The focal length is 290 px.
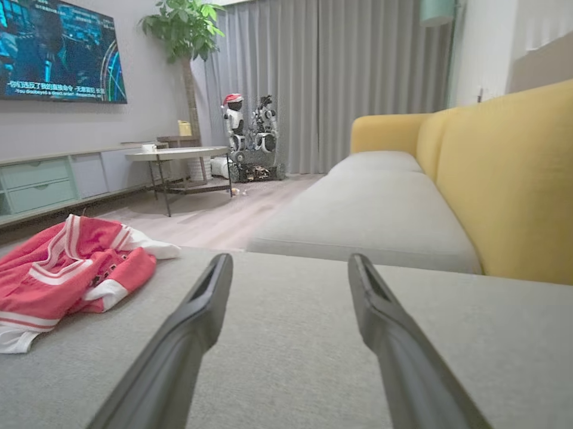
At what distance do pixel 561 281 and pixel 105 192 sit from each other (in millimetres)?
2652

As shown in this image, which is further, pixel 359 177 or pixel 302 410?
pixel 359 177

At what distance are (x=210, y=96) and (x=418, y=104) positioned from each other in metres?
2.62

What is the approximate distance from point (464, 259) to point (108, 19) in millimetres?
3230

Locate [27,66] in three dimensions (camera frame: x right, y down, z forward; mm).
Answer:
(-1753, -1008, 1998)

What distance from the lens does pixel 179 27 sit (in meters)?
3.08

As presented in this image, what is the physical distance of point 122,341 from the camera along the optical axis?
318 mm

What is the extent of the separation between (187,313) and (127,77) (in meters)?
3.42

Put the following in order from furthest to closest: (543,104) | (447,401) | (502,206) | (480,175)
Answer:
(480,175), (502,206), (543,104), (447,401)

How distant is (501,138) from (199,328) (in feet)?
2.63

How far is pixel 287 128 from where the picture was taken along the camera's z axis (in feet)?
12.75

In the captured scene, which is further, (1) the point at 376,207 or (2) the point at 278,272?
(1) the point at 376,207

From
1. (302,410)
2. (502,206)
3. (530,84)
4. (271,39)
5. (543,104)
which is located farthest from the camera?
(271,39)

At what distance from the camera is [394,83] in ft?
11.15

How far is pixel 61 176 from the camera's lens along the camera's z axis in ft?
6.57

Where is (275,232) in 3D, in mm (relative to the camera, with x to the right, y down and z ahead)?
(-29, 48, 766)

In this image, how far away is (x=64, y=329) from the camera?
13.58 inches

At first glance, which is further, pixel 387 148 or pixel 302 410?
pixel 387 148

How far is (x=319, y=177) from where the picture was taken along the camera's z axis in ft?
11.99

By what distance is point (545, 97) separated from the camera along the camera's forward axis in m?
0.55

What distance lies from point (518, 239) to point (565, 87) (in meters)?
0.28

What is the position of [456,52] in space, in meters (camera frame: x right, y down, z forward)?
(1.630, -1.555, 2.901)

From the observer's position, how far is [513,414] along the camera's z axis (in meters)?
0.21
